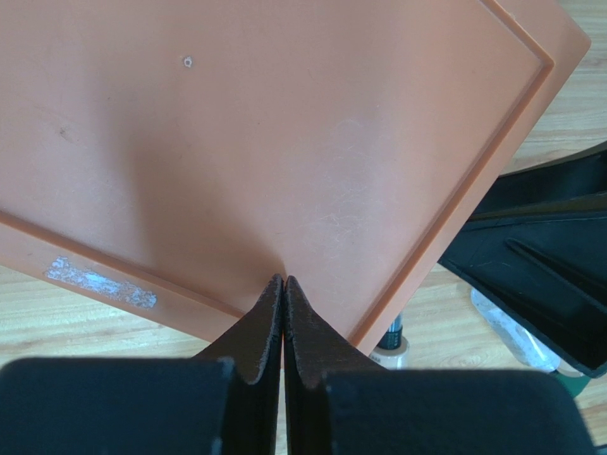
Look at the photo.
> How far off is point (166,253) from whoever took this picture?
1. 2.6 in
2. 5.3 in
2
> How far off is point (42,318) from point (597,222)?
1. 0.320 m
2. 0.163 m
1
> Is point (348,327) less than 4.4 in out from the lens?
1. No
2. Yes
1
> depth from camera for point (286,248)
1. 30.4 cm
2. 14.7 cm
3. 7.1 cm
2
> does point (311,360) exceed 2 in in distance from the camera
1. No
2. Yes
2
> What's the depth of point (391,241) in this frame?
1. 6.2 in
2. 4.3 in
1
